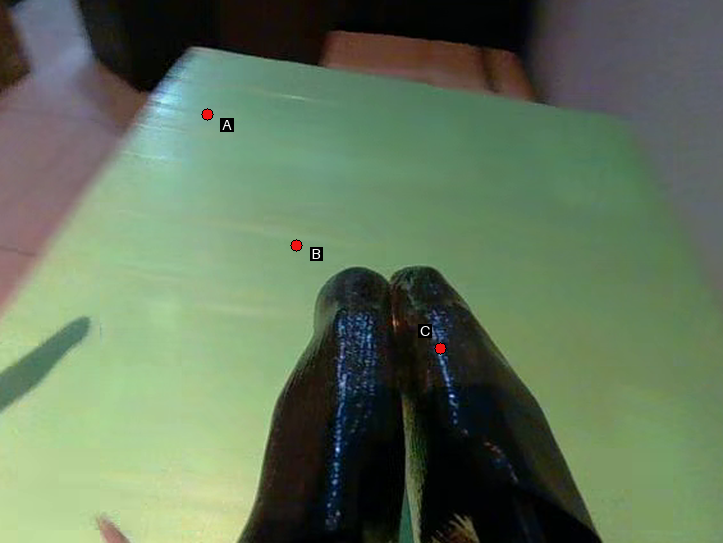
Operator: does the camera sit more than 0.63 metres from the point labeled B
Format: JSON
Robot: {"estimate": false}
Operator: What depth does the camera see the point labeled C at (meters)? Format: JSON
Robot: {"estimate_m": 0.070}
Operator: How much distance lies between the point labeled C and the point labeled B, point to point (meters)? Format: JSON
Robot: {"estimate_m": 0.282}
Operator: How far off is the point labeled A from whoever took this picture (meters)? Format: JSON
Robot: {"estimate_m": 0.440}
